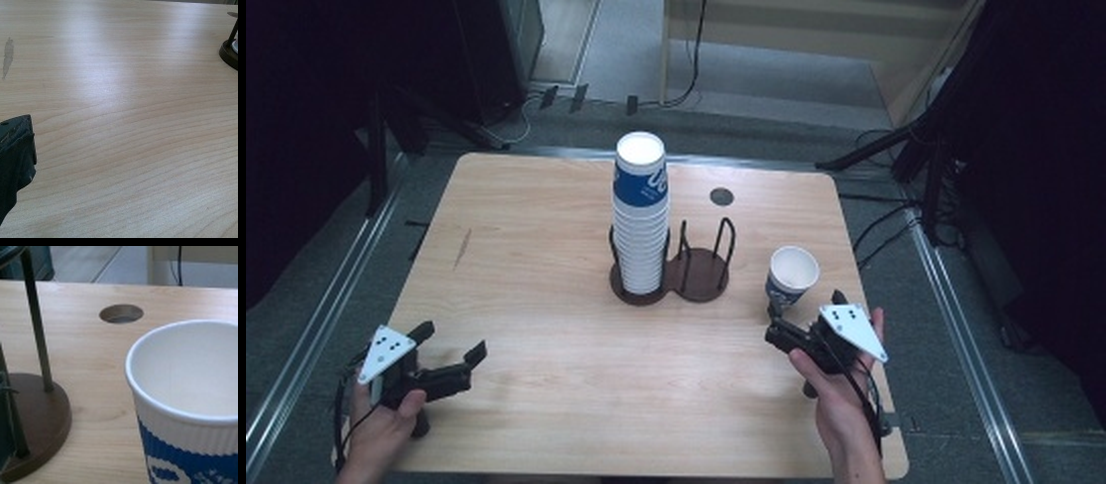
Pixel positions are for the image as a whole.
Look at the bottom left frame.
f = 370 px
Query: How far away from the viewer does point (54, 319) sit?
Result: Looks like 412mm.
Query: How far away from the viewer does point (186, 407) sit?
Result: Looks like 221mm.
Query: How far away from the viewer does point (173, 451) sit?
Result: Looks like 156mm.
Query: How far away from the viewer does point (113, 270) sit?
Result: Looks like 2372mm.
Query: How far away from the viewer does point (19, 468) sit?
Result: Looks like 227mm.
Query: How far away from the viewer does point (44, 439) sit?
Result: Looks like 243mm.
Query: What's the camera's distance to point (138, 377)?
Result: It's 180mm away.
Query: If you measured straight from point (186, 407) to point (113, 270) with a ruler, what would you get?
Result: Looks like 2244mm.
